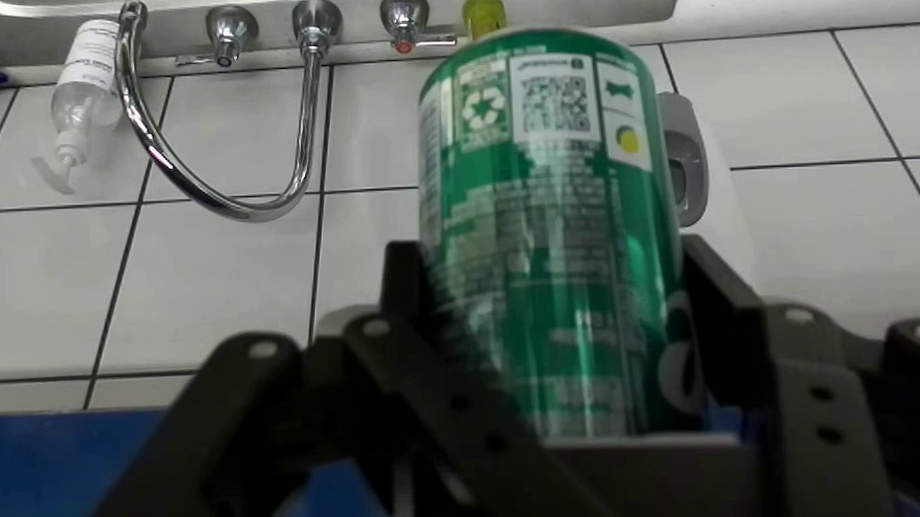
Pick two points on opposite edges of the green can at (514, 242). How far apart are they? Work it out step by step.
Real size ≈ 5.2 cm
Endpoints: (423, 256), (675, 218)
Size in pixels = √((675 - 423)² + (256 - 218)²) = 255 px
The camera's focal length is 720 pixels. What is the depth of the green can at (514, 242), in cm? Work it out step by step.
Distance from the camera = focal length · real size / size in pixels = 720 · 5.2 / 255 = 14.7 cm
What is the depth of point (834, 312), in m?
0.650
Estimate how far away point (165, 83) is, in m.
0.911
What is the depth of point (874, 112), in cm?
79.2
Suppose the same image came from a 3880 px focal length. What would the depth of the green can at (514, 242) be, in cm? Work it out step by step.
Distance from the camera = focal length · real size / size in pixels = 3880 · 5.2 / 255 = 79.1 cm
